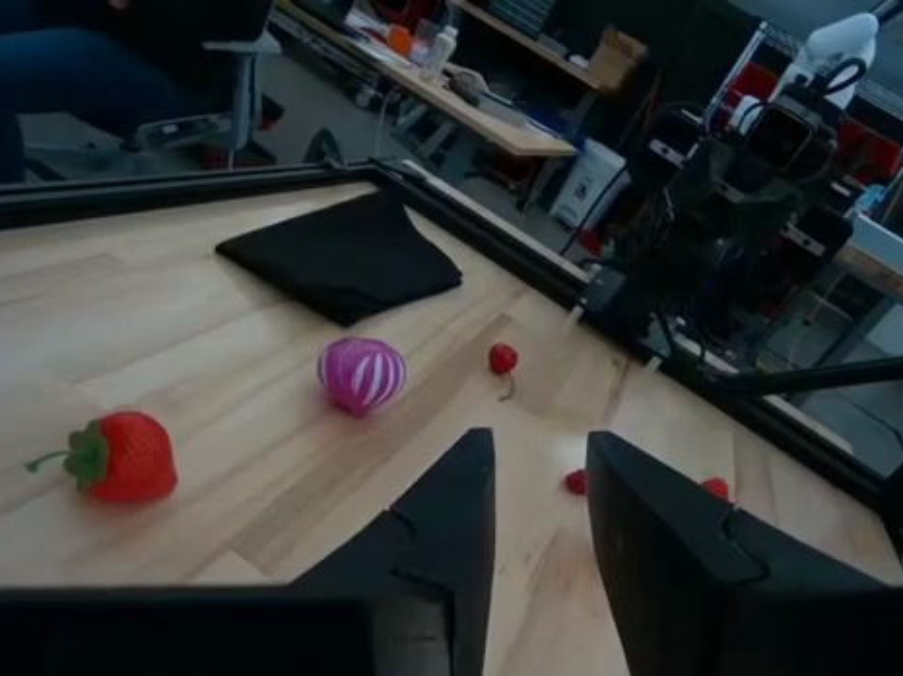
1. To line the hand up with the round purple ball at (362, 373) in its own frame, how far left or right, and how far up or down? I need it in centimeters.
Left by 8.4 cm; down by 8.4 cm
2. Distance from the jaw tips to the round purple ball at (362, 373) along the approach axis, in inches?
Around 10.1 in
